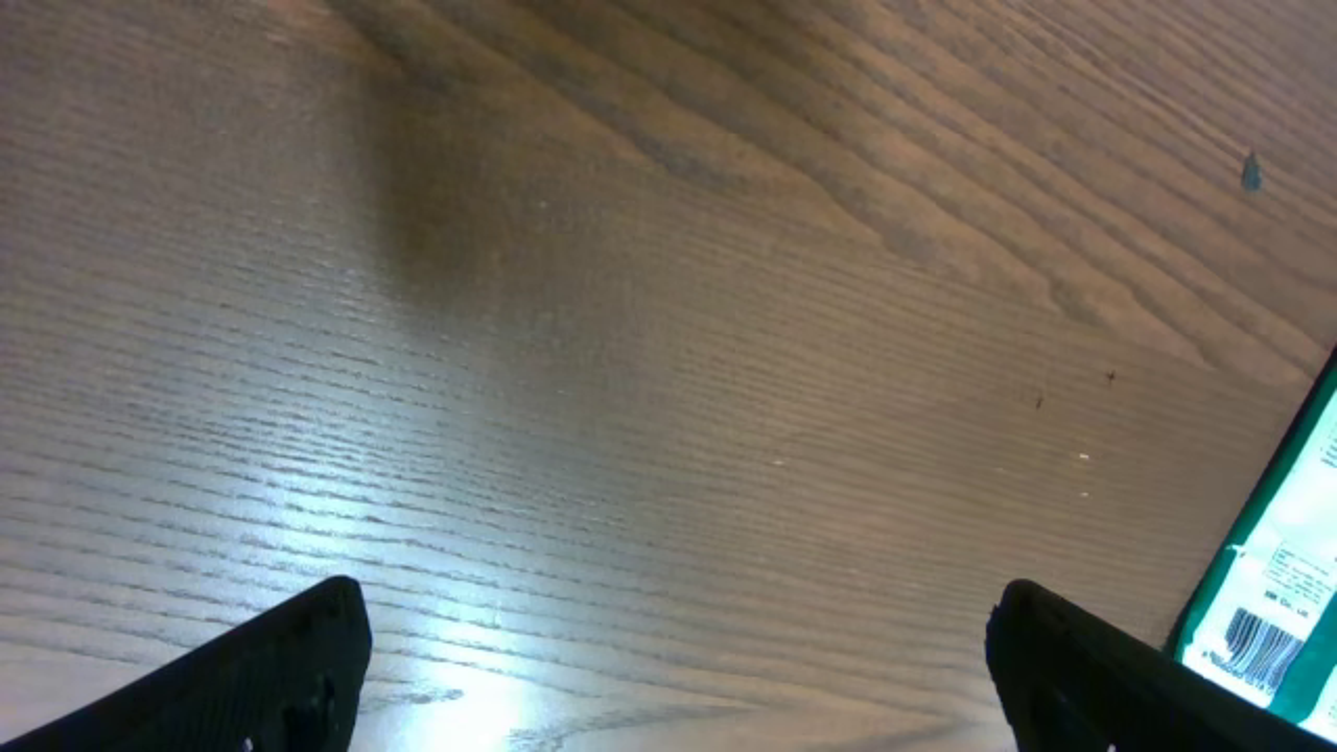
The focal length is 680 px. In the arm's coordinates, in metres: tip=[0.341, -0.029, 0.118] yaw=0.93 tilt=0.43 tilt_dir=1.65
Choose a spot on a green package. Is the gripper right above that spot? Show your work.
Green package: pixel (1256, 629)
Going straight down, the gripper lands at: (539, 413)
Error right in the image: about 0.334 m
Error up in the image: about -0.122 m
Image right, in the arm's axes = (cos(yaw), sin(yaw)) = (cos(0.93), sin(0.93)) = (0.598, 0.802)
Image up, in the arm's axes = (-sin(yaw), cos(yaw)) = (-0.802, 0.598)
Move = error right * image right + error up * image up = 0.334 * (0.598, 0.802) + (-0.122) * (-0.802, 0.598) = (0.298, 0.195) m
Target = tip + move = (0.341, -0.029) + (0.298, 0.195) = (0.639, 0.166) m
Length of the move = sqrt(0.298^2 + 0.195^2) = 0.356 m
Lined up (within 0.02 m)? 0.356 >= 0.02, so no
